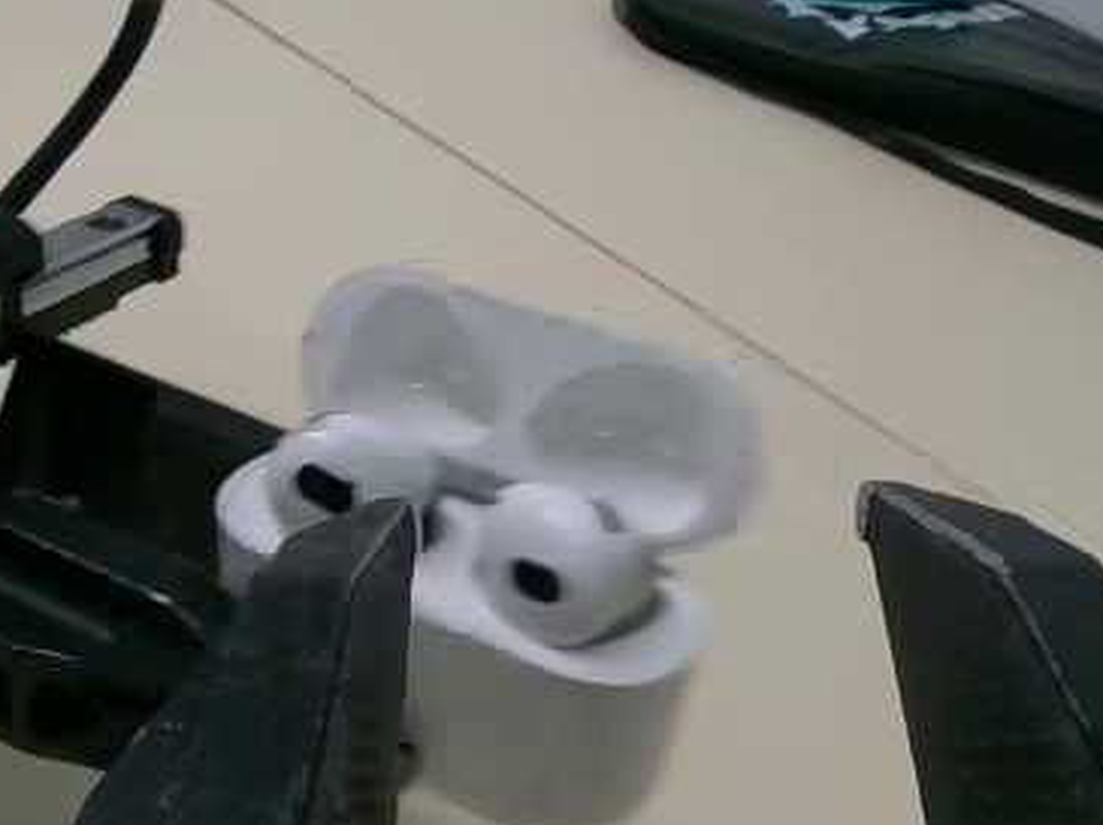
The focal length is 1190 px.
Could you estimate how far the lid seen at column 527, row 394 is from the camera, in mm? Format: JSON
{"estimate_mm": 110}
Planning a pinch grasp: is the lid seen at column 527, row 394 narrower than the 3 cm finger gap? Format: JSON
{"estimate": true}
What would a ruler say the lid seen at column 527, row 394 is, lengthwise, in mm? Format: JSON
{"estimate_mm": 45}
